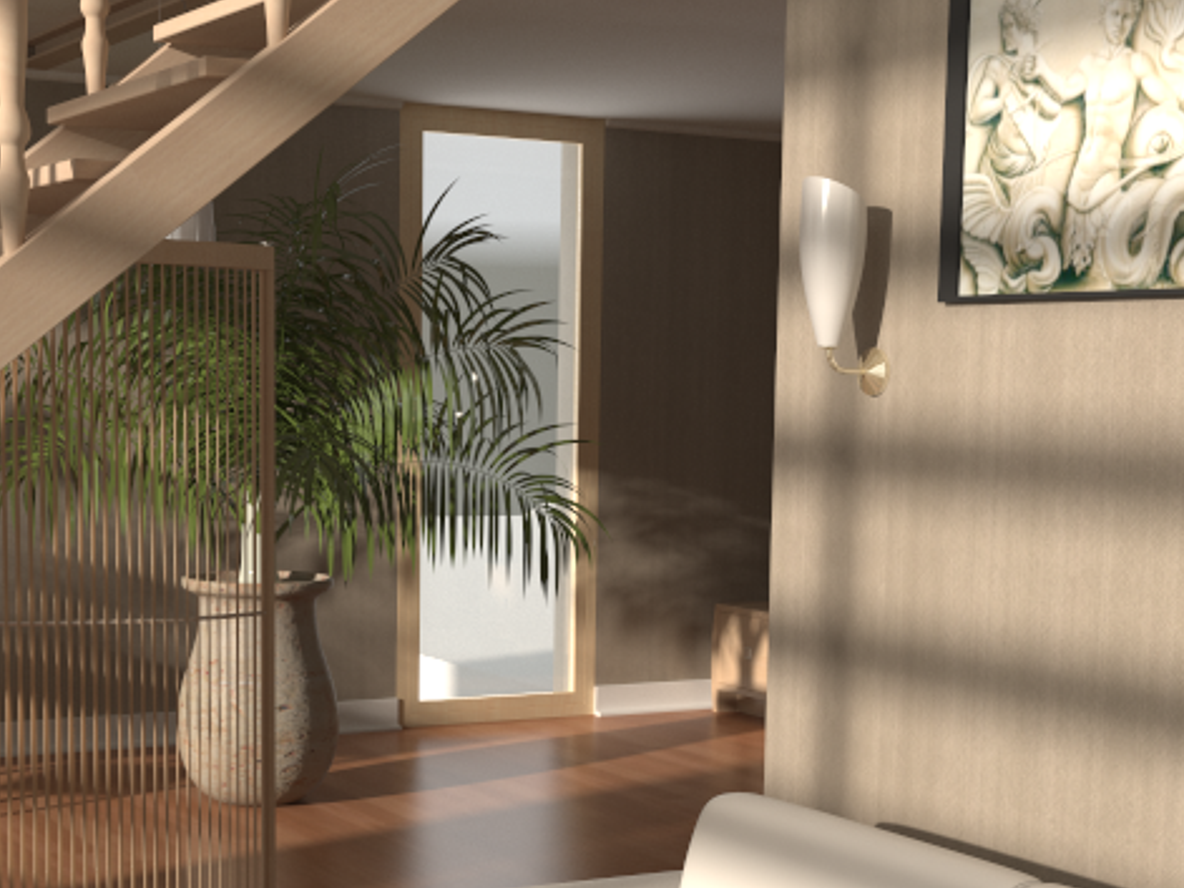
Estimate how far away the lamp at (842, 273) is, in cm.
370.6
